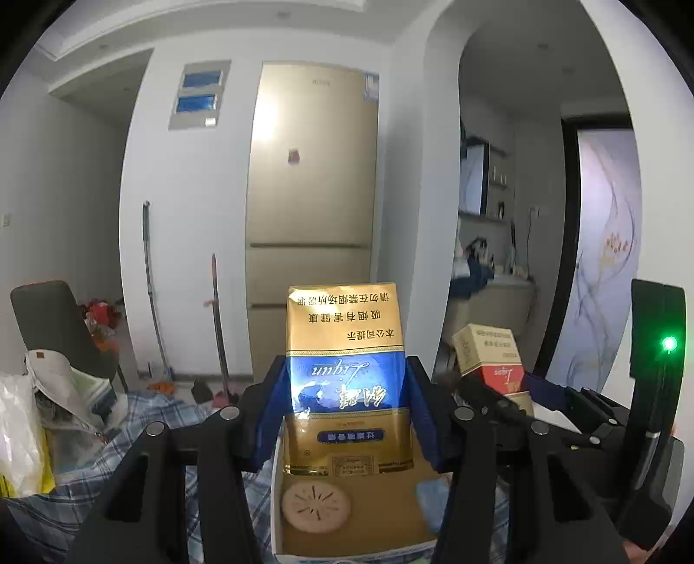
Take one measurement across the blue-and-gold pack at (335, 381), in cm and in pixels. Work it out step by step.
Physical size ≈ 4.8 cm
Edges: (290, 383), (404, 378)
Size in the image = √((404 - 290)² + (383 - 378)²) = 114 px
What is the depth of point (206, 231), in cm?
134.9
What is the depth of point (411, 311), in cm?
133.7
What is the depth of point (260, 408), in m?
0.079
